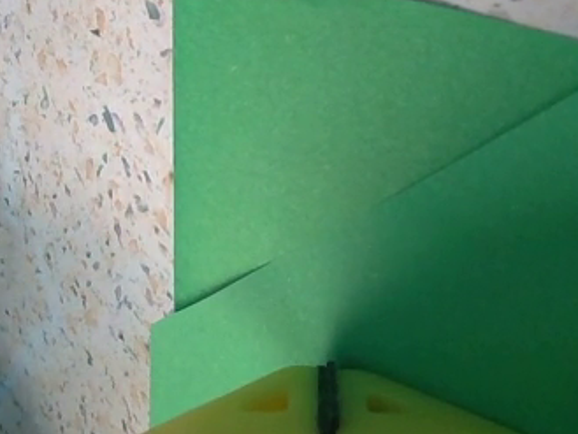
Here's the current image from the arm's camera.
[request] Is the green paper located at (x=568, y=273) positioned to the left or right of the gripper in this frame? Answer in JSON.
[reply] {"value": "right"}
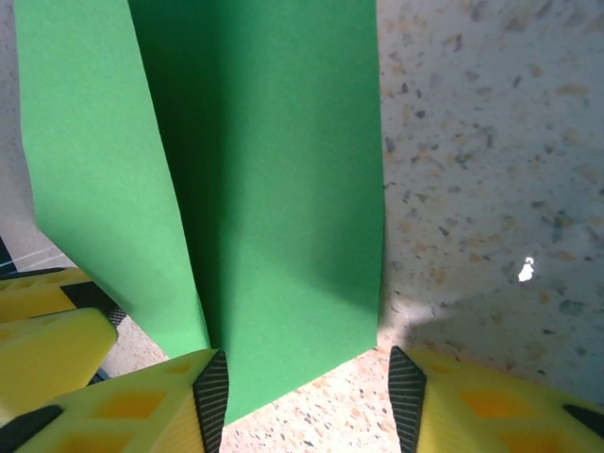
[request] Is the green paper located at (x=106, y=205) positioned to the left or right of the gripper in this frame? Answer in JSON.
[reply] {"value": "left"}
